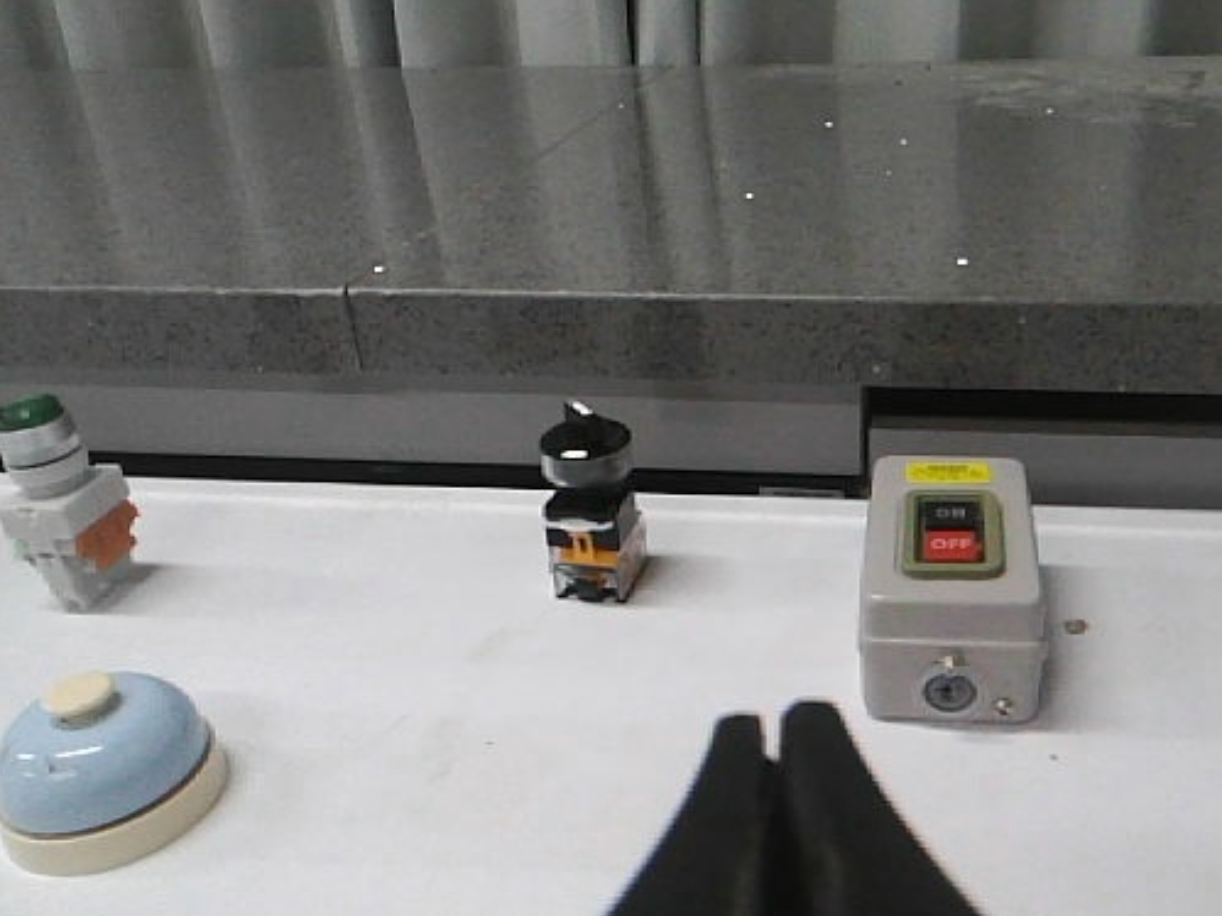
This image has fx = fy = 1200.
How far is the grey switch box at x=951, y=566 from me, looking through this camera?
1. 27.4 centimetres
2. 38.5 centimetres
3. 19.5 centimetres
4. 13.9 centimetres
2. 38.5 centimetres

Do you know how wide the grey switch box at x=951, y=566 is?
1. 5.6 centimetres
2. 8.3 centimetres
1. 5.6 centimetres

